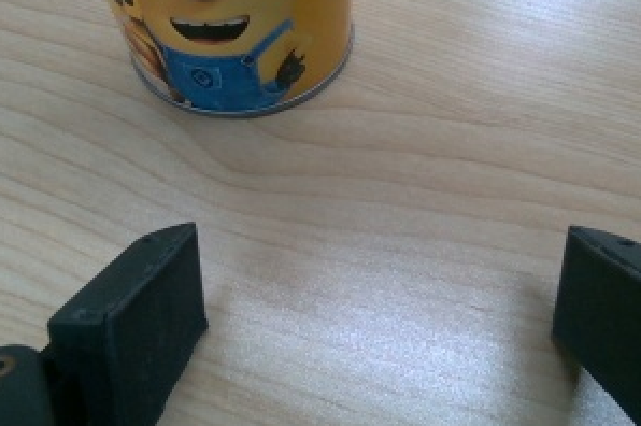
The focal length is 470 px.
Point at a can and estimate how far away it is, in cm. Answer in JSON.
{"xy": [237, 33], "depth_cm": 10.8}
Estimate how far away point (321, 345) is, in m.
0.102
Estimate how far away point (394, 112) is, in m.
0.132
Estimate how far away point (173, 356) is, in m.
0.078
